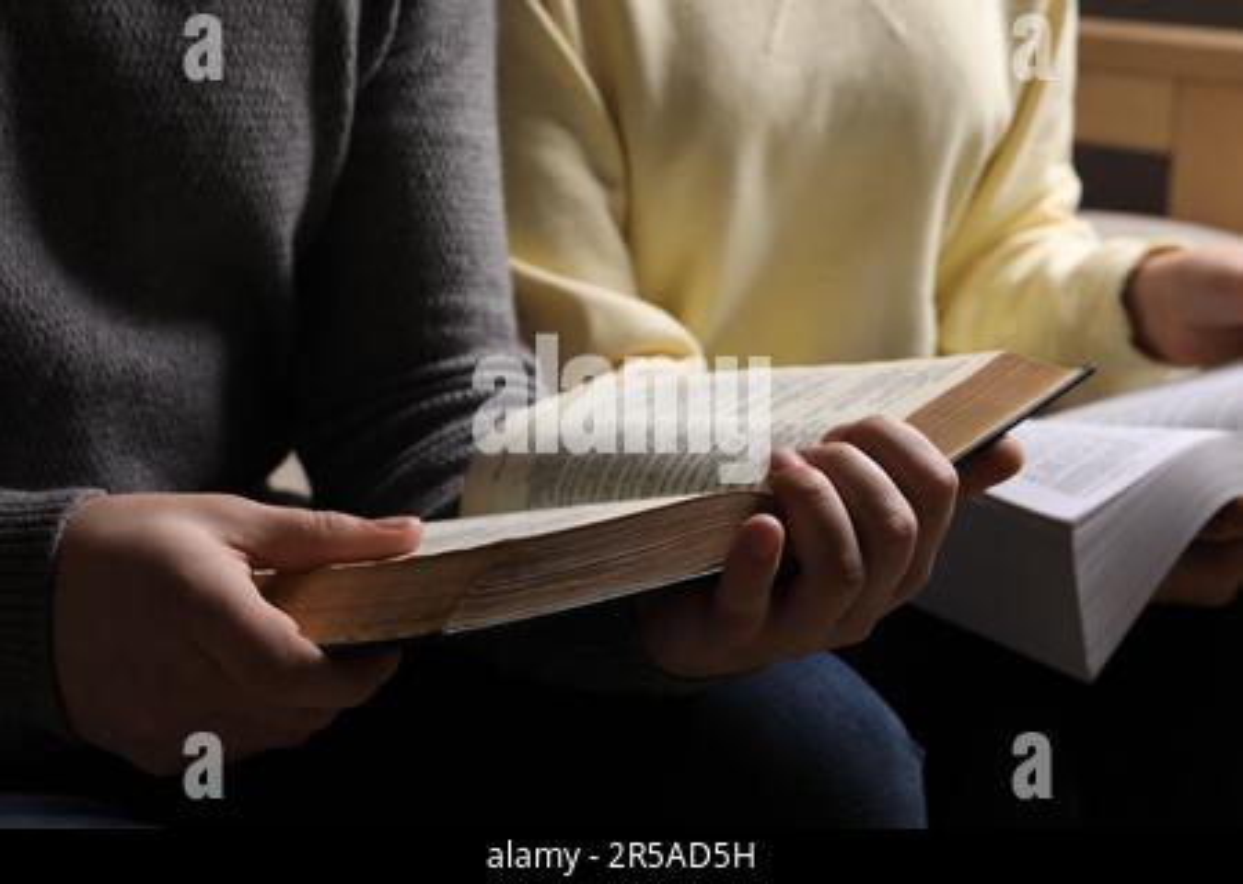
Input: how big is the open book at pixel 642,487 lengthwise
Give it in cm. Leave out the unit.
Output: 27.0
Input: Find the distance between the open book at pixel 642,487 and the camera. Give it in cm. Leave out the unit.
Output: 103.1
